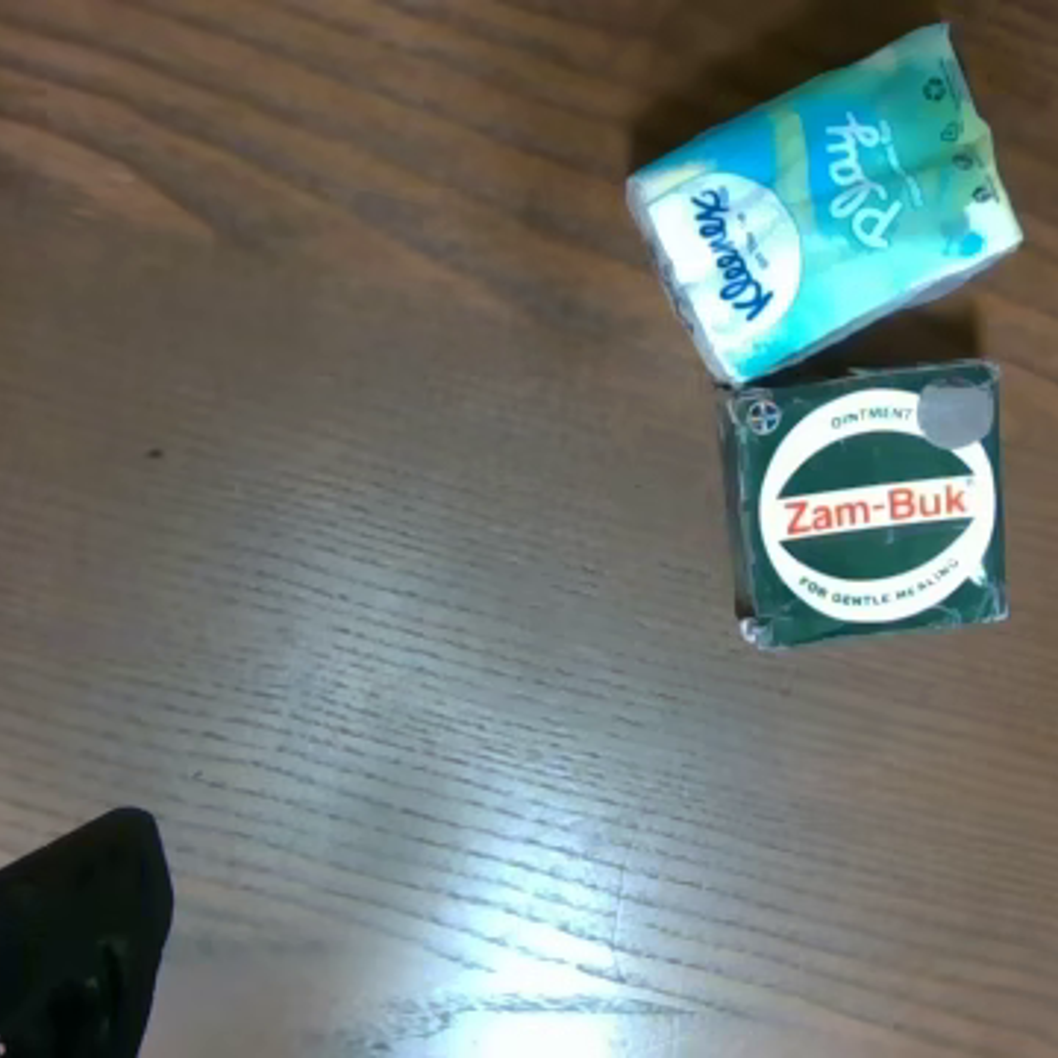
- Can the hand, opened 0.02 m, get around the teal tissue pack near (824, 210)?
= no
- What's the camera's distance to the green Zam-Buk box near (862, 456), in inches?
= 8.7
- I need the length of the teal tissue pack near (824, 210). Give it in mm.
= 76
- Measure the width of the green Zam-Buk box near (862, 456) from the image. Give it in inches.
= 2.5
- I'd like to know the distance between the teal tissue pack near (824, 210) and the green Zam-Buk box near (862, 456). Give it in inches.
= 2.2
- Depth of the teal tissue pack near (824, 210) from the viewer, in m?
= 0.202
